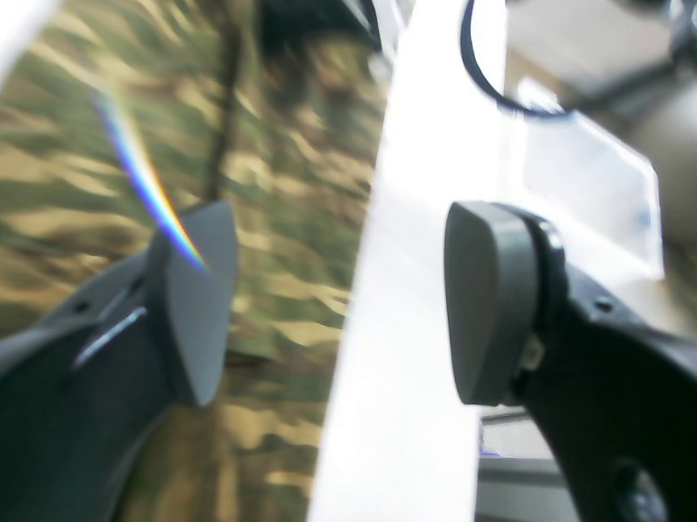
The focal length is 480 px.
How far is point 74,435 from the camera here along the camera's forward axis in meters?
0.07

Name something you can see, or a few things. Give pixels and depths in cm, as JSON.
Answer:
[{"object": "T-shirt", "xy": [72, 204], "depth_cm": 21.6}]

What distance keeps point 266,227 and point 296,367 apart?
0.08 m

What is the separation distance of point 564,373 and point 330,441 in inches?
7.91

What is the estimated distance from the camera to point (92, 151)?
22.8cm

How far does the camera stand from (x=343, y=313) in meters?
0.28

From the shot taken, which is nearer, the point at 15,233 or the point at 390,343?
the point at 15,233

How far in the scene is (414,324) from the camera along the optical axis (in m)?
0.30

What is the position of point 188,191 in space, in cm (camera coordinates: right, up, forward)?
(-8.2, 3.6, 24.6)

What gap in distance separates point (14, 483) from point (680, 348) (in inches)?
3.50

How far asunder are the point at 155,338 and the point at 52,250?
0.15 meters

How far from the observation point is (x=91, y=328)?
74 mm

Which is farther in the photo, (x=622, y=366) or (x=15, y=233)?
(x=15, y=233)

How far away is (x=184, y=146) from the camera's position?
9.96 inches

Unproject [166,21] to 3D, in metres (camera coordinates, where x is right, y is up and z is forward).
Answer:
(-0.104, 0.136, 0.271)

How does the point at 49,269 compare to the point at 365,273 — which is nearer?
the point at 49,269

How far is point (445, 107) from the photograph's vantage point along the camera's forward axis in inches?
14.53

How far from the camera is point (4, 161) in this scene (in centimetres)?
21.0
